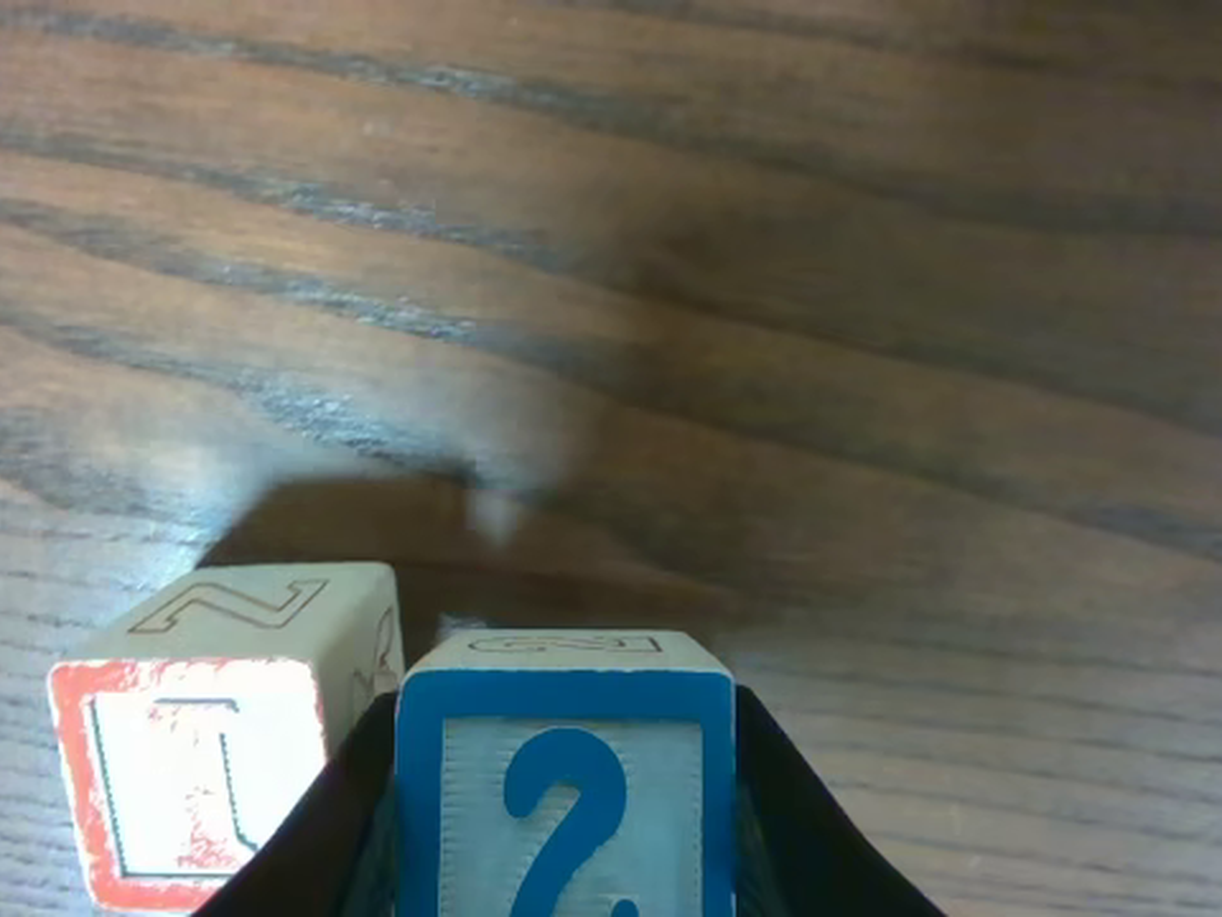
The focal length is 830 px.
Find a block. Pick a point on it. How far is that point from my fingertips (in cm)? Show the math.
Where the fingertips would meet: pixel (548, 758), depth ≈ 9.5 cm
Block: pixel (566, 762), depth ≈ 7.6 cm
Ahead = object depth - fingertip depth = 7.6 - 9.5 = -1.9 cm
Right of the fingertips ≈ 0.2 cm
Down from the fingertips ≈ -0.7 cm
Total distance = sqrt(ahead^2 + right^2 + down^2) = sqrt((-1.9)^2 + 0.2^2 + (-0.7)^2) = 2.0 cm
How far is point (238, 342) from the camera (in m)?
0.108
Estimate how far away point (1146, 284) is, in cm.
9.9
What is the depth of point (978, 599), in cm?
10.7
